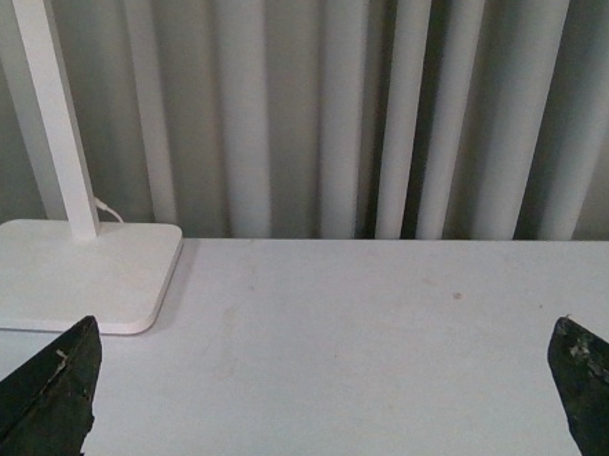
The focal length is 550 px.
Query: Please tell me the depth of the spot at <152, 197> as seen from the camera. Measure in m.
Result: 0.624m
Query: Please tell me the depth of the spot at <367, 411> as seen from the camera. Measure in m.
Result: 0.412m
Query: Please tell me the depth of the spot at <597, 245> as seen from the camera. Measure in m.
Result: 0.616m
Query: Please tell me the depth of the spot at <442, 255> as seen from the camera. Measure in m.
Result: 0.598m
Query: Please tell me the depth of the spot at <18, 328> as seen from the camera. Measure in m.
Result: 0.464m
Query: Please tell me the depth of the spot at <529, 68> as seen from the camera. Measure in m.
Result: 0.515m
